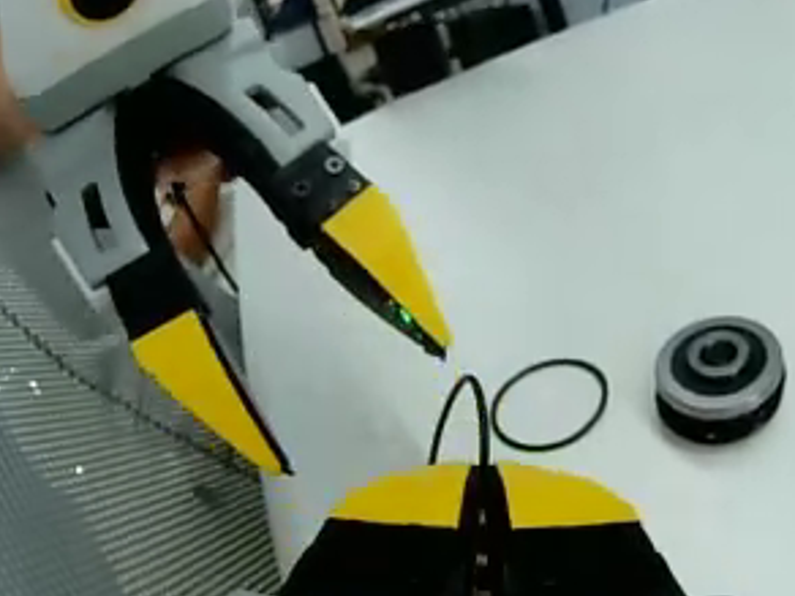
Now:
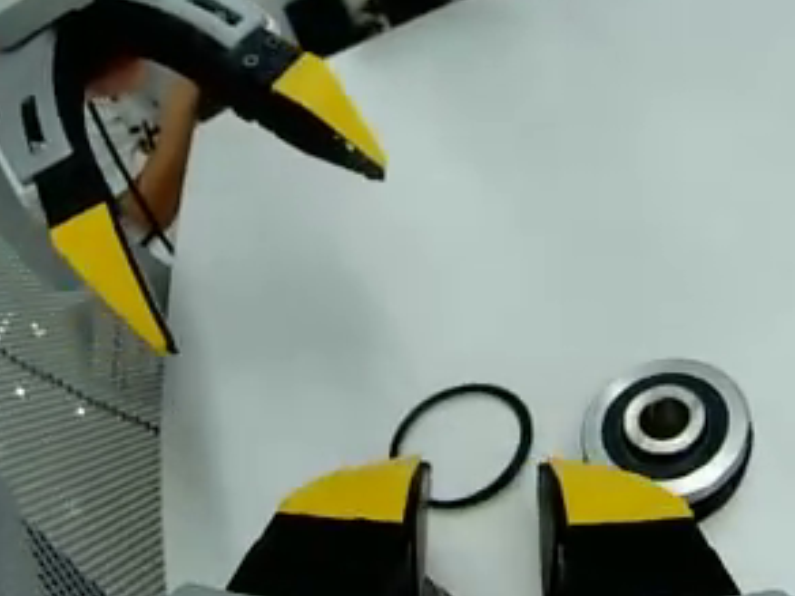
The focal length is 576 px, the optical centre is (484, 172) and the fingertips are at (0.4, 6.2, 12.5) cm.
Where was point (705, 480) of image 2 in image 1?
[747, 401]
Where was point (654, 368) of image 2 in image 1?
[707, 323]
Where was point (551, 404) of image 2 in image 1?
[620, 366]
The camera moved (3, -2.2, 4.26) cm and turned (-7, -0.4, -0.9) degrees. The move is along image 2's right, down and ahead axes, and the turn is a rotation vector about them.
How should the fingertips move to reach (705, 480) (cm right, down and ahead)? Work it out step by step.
Match in image 1: (747, 401)
Lens distortion: too large to triangulate
Depth ≈ 10.9 cm
Right of the camera ≈ 5.0 cm
Down from the camera ≈ 6.9 cm
Offset = (right, down, depth) - fingertips = (5.0, 6.9, 10.9) - (0.4, 6.2, 12.5) = (4.6, 0.7, -1.6) cm
Would closing now pinch that exact spot? maybe
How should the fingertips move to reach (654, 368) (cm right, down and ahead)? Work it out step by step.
Match in image 1: (707, 323)
Lens distortion: large, but it mostly cancels out here
With the camera's turn undone = (707, 323) rotated by (7, 0.4, 0.9) degrees = (704, 253)
Shift in y = 253 - 368 = -115 px
Pixels from centre = 253 - 172 = 81 px
Depth = (focal length * move down - pixels from centre * move ahead) / shift = (576 * (-2.2) - 81 * 4.26) / (-115) = (-1267.2 - 345.06) / (-115) = -1612.26 / (-115) = 14.0 cm
Right of the camera ≈ 4.5 cm
Down from the camera ≈ 5.2 cm
Offset = (right, down, depth) - fingertips = (4.5, 5.2, 14.0) - (0.4, 6.2, 12.5) = (4.1, -1.0, 1.5) cm
Would closing now pinch that exact spot? no
